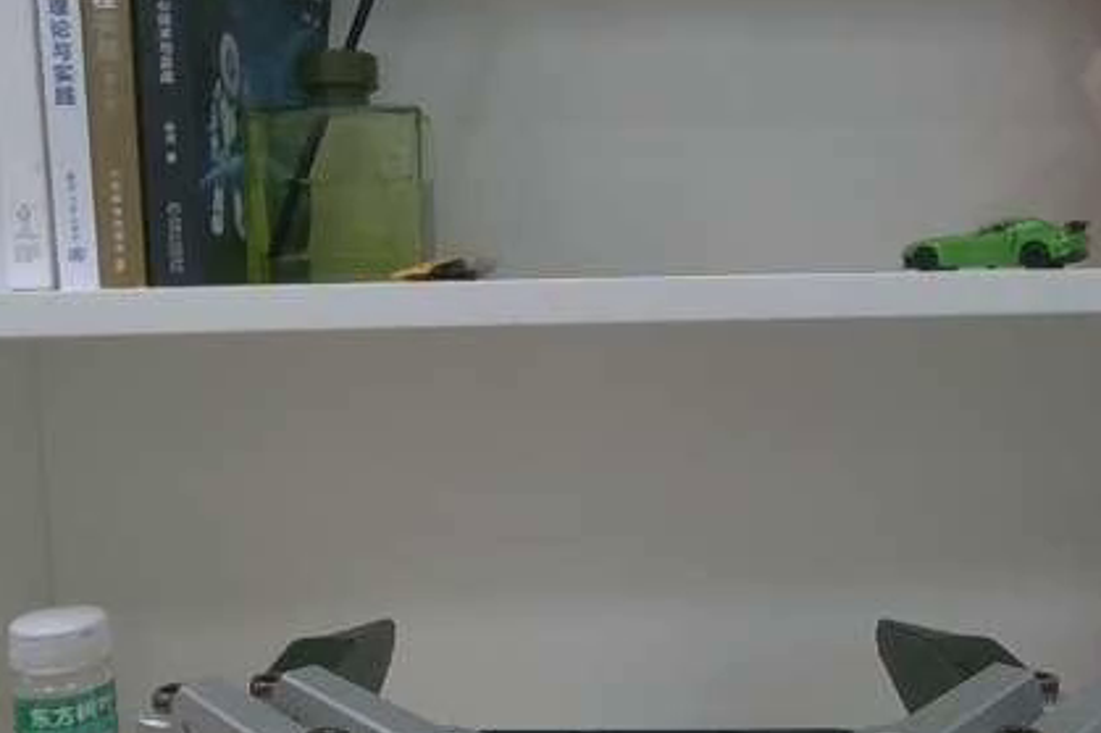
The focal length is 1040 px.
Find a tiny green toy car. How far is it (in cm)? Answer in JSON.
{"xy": [1020, 243], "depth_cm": 46.3}
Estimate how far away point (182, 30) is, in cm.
44.9
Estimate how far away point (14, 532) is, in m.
0.609
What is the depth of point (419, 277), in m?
0.450
